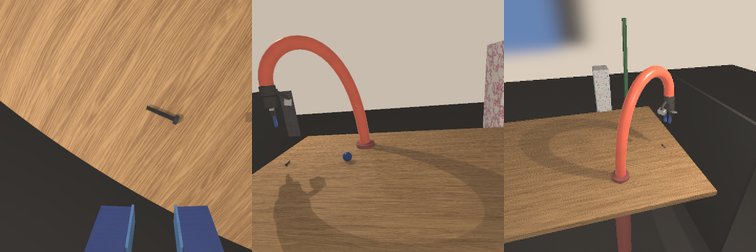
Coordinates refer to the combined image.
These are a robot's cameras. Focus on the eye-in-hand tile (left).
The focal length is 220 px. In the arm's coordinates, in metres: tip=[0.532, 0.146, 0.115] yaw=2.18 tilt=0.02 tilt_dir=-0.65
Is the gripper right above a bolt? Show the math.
Bolt: at (164, 115)
Spot straight below the gripper: (157, 120)
Gap right in the image ~ 0.008 m
Gap up in the image ~ 0.008 m
Image right, in the arm's axes = (cos(yaw), sin(yaw)) = (cos(2.18), sin(2.18)) = (-0.572, 0.820)
Image up, in the arm's axes = (-sin(yaw), cos(yaw)) = (-0.820, -0.572)
Move = gap right * image right + gap up * image up = 0.008 * (-0.572, 0.820) + 0.008 * (-0.820, -0.572) = (-0.011, 0.002) m
New position = tip + move = (0.532, 0.146) + (-0.011, 0.002) = (0.521, 0.148) m
Length of the move = sqrt((-0.011)**2 + 0.002**2) = 0.011 m
Lined up (within 0.02 m)? 0.011 < 0.02, so yes
